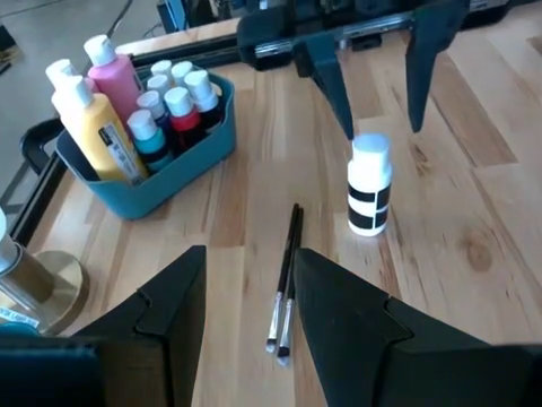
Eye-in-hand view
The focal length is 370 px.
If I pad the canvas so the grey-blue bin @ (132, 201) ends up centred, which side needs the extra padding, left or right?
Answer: Left.
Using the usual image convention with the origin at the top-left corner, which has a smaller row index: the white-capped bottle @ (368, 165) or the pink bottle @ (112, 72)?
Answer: The pink bottle.
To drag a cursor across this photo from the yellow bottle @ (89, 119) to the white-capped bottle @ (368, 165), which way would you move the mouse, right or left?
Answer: Right.
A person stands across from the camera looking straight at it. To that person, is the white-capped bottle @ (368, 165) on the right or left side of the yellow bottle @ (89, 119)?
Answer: Left.
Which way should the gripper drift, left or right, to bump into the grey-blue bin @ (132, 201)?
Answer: Left.
